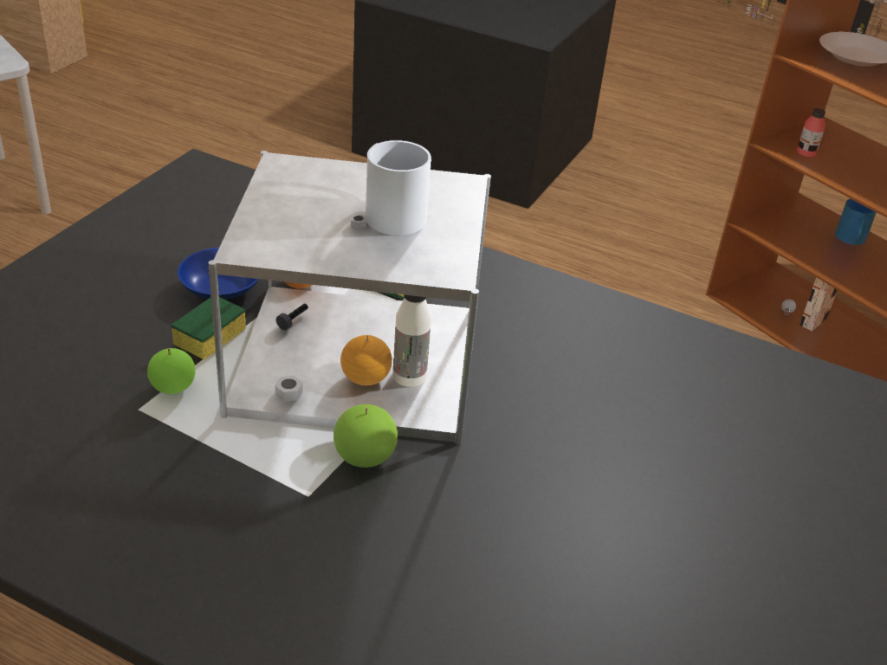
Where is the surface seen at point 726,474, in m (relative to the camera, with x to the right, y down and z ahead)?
(0.371, 0.186, 1.380)

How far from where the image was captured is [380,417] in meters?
1.312

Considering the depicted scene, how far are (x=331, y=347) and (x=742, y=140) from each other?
2.717m

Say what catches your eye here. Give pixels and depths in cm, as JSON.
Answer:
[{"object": "nut", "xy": [358, 221], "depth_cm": 132.4}, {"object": "bolt", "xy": [288, 319], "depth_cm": 151.3}]

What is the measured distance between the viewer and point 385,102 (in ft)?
11.006

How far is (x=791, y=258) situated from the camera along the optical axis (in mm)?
2739

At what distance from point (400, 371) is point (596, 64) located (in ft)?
7.557

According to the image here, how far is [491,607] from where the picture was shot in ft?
3.883

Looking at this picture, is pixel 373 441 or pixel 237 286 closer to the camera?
pixel 373 441

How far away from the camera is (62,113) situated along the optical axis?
3597 mm

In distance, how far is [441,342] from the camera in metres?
1.529

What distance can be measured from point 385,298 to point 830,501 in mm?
704

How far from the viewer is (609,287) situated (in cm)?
301.1

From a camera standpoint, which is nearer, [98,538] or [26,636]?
[98,538]

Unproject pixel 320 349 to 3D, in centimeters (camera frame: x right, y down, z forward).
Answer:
(-17.4, 2.4, 149.7)

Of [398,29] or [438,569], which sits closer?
[438,569]

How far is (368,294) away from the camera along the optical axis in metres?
1.637

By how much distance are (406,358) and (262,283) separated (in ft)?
1.118
